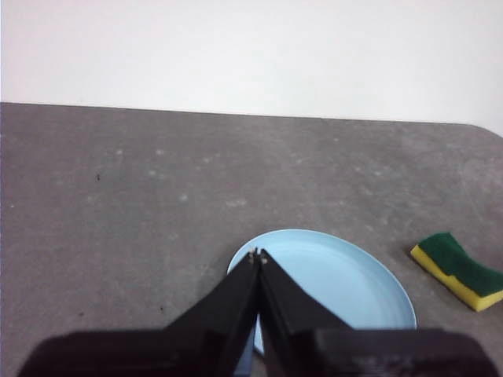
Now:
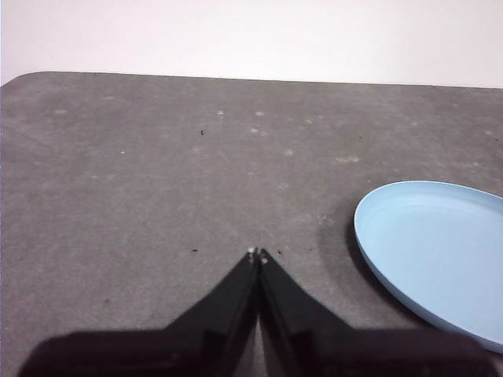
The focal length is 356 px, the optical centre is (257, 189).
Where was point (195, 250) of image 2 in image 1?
[81, 315]
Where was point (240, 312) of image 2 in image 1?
on the gripper
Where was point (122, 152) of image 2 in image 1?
[13, 206]
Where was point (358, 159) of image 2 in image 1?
[245, 201]
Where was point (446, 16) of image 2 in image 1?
[328, 60]
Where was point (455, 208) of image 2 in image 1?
[314, 251]
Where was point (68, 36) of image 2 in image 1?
out of view
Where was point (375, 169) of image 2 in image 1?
[258, 212]
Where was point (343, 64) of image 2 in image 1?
[242, 98]
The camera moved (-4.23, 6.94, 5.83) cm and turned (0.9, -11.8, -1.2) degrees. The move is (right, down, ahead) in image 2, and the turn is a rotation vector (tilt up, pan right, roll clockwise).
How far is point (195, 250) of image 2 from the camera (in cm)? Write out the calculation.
In image 1: (81, 315)
Lens distortion: small
Corrected for the turn = (81, 315) rotated by (-0.9, 11.8, 1.2) degrees = (162, 309)
Disparity in y = 309 − 250 = 59 px
Pixels from centre = 309 − 189 = 120 px
Depth = (focal length × move down − pixels from centre × move ahead) ÷ disparity = (356 × 6.94 − 120 × 5.83) ÷ 59 = (2470.64 − 699.6) ÷ 59 = 1771.04 ÷ 59 = 30.0 cm
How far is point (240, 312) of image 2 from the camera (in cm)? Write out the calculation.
In image 1: it moves with the camera, so can't triangulate
Estimated depth ≈ 8.8 cm
